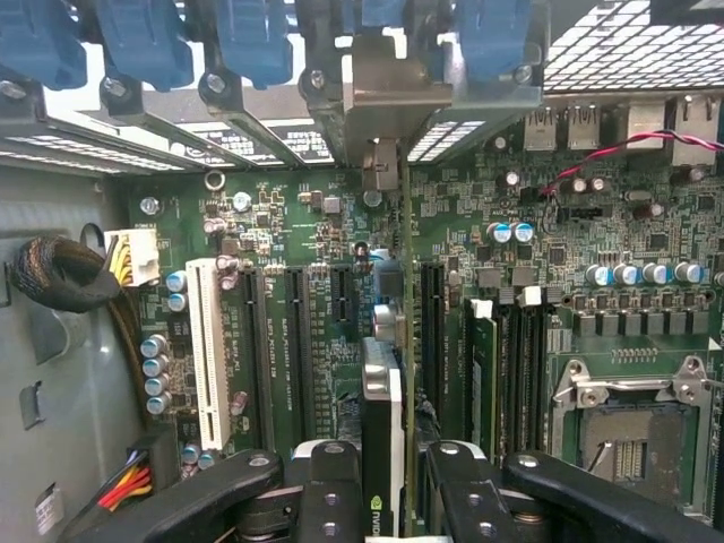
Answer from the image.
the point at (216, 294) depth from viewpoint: 200 millimeters
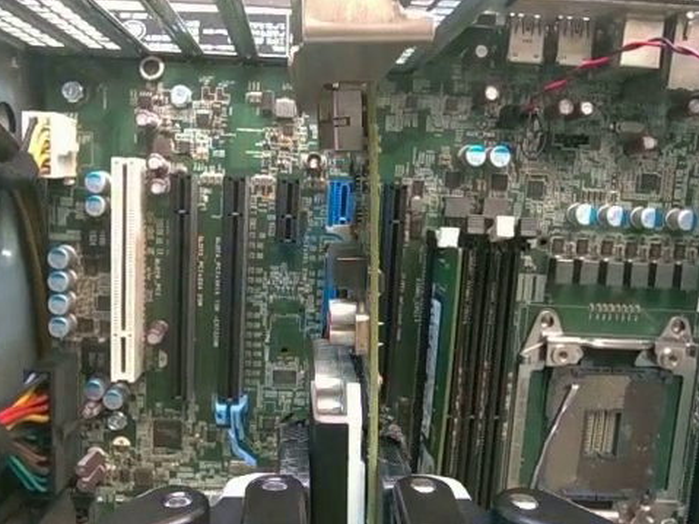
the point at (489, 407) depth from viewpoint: 242 millimeters
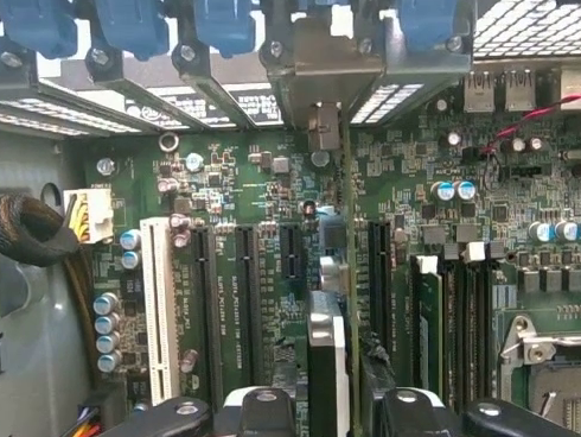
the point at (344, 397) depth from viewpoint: 144 millimeters
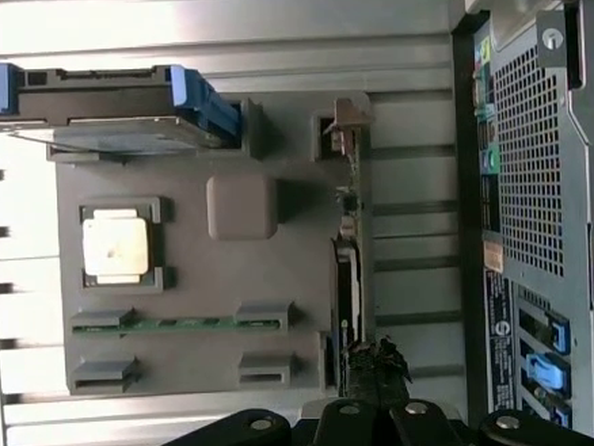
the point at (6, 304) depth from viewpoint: 400 millimeters
